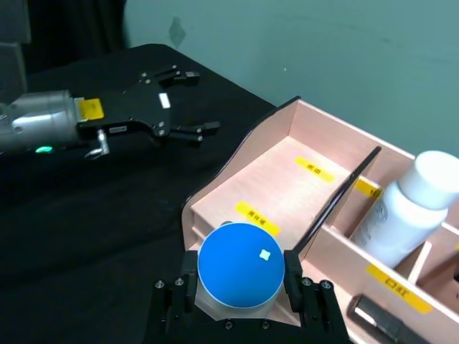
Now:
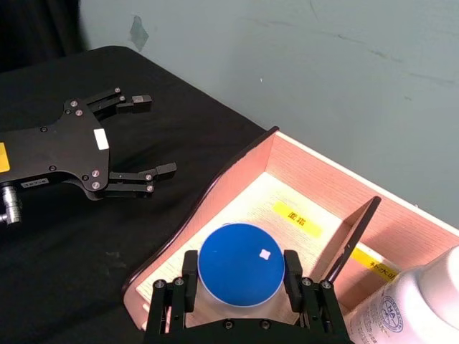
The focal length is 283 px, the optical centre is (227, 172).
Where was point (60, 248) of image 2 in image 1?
[122, 195]
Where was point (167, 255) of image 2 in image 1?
[212, 186]
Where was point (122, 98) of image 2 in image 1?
[178, 72]
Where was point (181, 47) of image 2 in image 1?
[215, 43]
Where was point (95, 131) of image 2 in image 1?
[160, 95]
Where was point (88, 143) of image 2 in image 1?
[155, 103]
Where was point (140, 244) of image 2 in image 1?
[184, 195]
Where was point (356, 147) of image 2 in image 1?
[368, 124]
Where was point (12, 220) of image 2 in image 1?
[104, 152]
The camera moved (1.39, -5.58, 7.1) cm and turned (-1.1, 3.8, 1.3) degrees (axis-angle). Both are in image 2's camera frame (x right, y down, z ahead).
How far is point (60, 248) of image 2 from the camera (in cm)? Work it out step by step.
In image 1: (122, 195)
Lens distortion: small
With the camera's turn undone = (122, 195) rotated by (1.1, -3.8, -1.3) degrees = (101, 193)
Disparity in y = 193 - 248 = -55 px
Pixels from centre = 193 - 172 = 21 px
Depth = (focal length * move down - pixels from centre * move ahead) / disparity = (283 * (-5.58) - 21 * 7.1) / (-55) = (-1579.14 - 149.1) / (-55) = -1728.24 / (-55) = 31.4 cm
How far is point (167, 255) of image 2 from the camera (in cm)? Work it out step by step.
In image 1: (212, 186)
Lens distortion: small
With the camera's turn undone = (212, 186) rotated by (1.1, -3.8, -1.3) degrees = (193, 181)
Disparity in y = 181 - 255 = -74 px
Pixels from centre = 181 - 172 = 9 px
Depth = (focal length * move down - pixels from centre * move ahead) / disparity = (283 * (-5.58) - 9 * 7.1) / (-74) = (-1579.14 - 63.9) / (-74) = -1643.04 / (-74) = 22.2 cm
